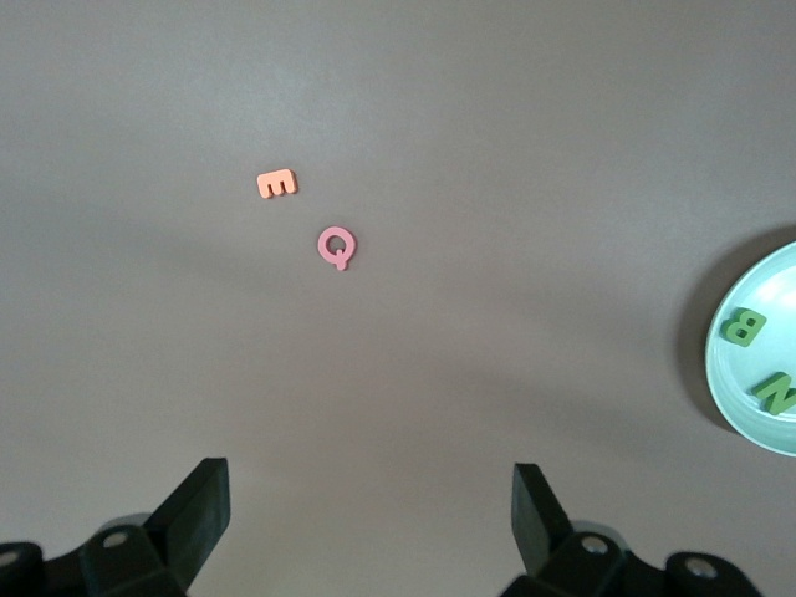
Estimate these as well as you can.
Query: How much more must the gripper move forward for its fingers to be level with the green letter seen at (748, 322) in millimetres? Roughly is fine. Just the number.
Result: 253
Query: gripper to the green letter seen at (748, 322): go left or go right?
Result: right
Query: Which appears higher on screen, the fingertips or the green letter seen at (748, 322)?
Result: the green letter seen at (748, 322)
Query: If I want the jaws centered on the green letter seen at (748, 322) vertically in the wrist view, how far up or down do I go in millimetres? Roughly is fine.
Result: 24 up
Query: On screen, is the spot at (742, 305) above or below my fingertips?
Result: above
